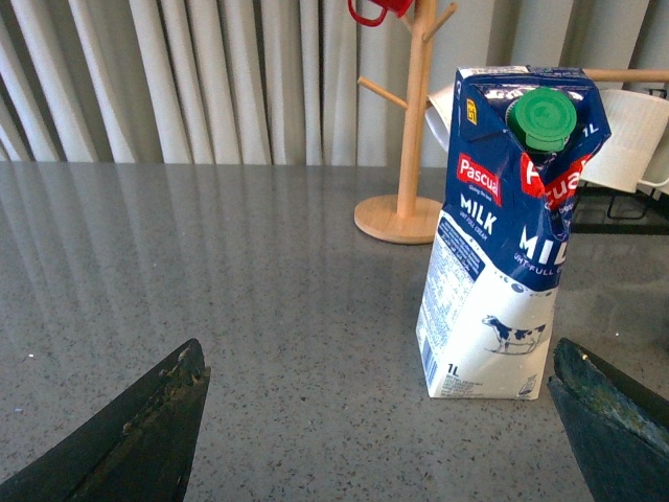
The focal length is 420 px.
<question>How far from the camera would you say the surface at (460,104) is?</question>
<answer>22.5 cm</answer>
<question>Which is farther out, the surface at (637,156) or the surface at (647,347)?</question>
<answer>the surface at (637,156)</answer>
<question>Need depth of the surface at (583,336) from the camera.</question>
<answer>34.0 cm</answer>
